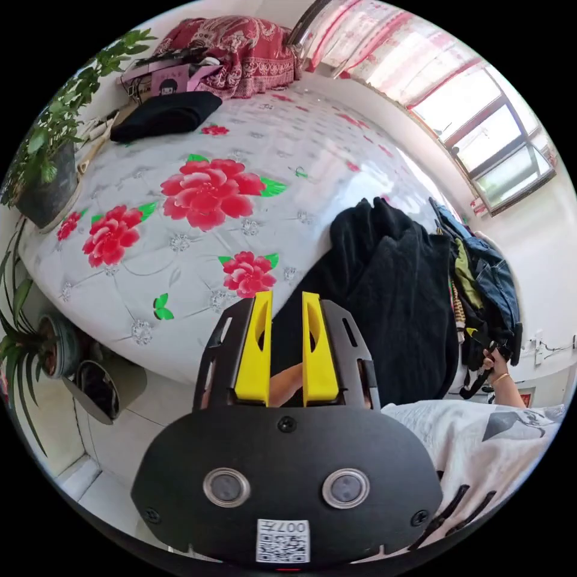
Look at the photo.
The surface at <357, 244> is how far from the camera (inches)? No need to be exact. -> 13 in
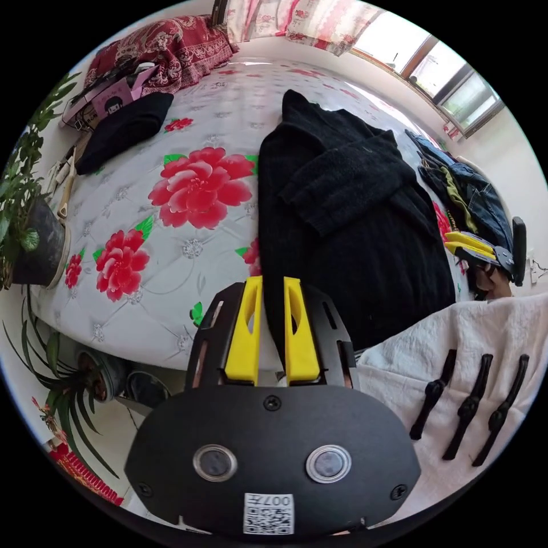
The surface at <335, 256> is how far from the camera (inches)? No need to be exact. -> 10 in
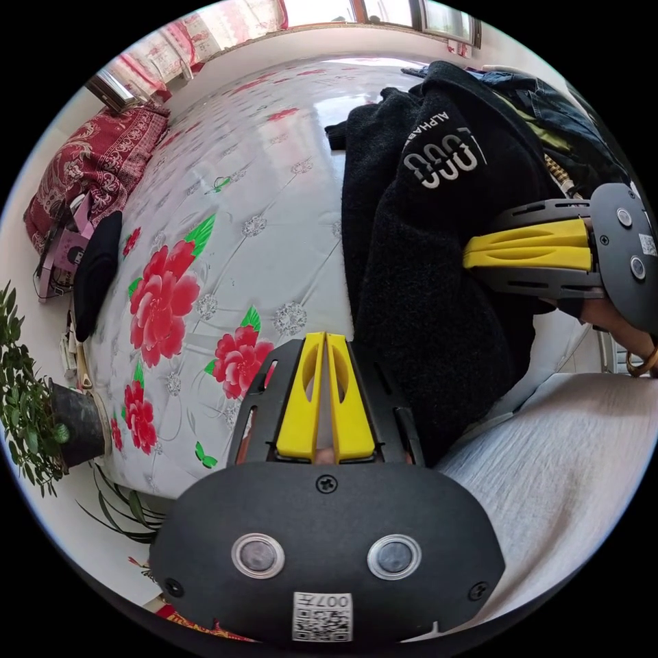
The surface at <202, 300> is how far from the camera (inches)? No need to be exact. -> 9 in
